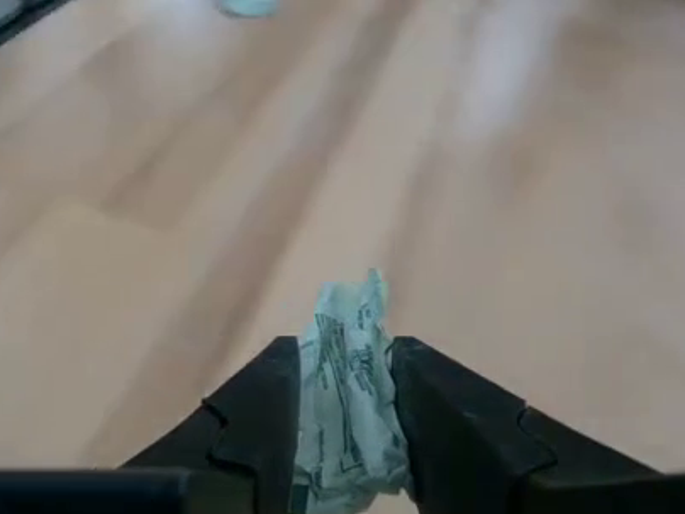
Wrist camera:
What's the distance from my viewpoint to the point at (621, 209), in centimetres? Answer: about 28.2 centimeters
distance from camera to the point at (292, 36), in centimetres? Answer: about 32.7 centimeters
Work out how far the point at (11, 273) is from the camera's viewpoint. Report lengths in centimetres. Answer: about 18.4 centimeters
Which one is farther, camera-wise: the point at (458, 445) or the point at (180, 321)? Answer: the point at (180, 321)
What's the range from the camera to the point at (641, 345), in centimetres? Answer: about 22.7 centimeters
